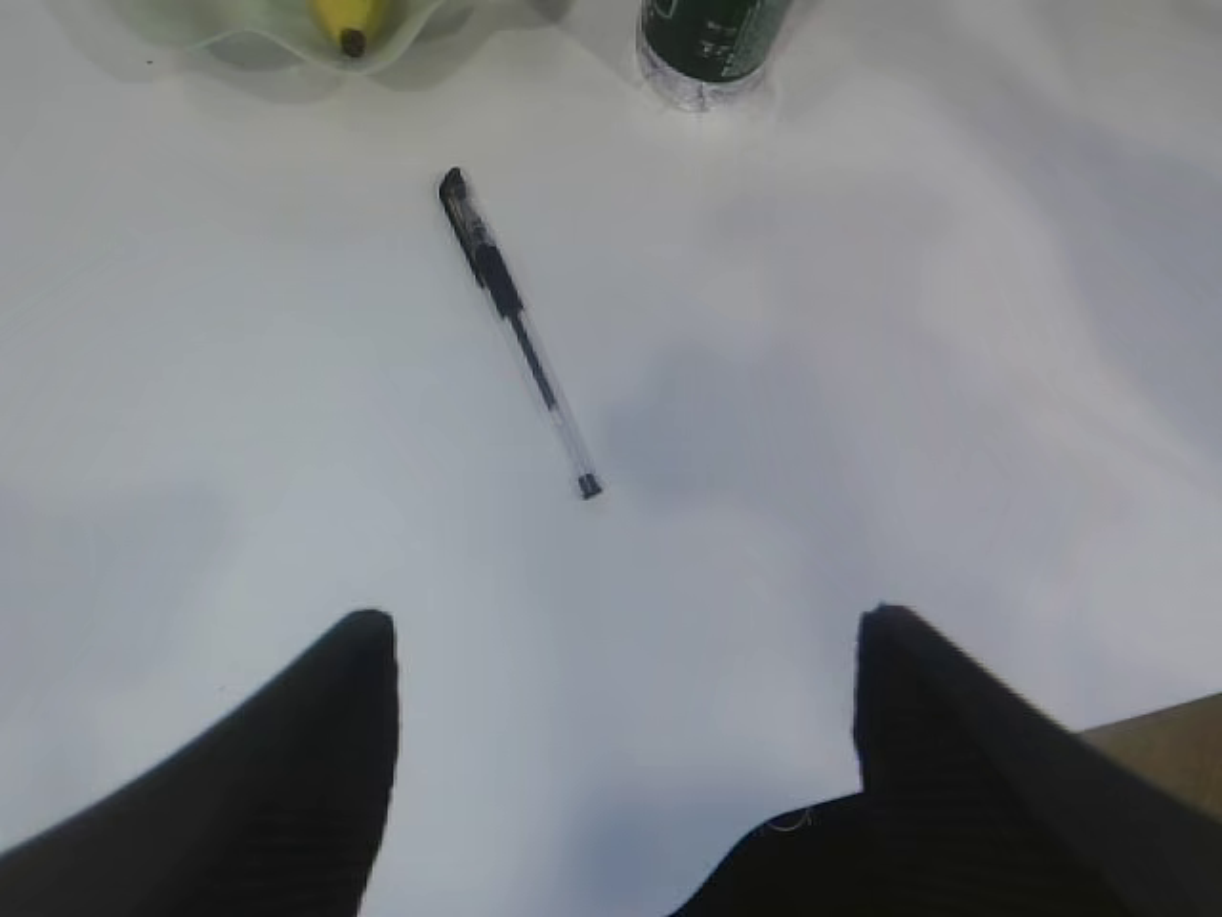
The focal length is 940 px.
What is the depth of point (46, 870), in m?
0.067
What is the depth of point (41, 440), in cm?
35.0
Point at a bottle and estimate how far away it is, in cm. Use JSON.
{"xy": [701, 48], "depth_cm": 38.3}
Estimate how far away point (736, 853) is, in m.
0.351
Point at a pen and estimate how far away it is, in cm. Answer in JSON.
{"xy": [472, 234], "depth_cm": 39.2}
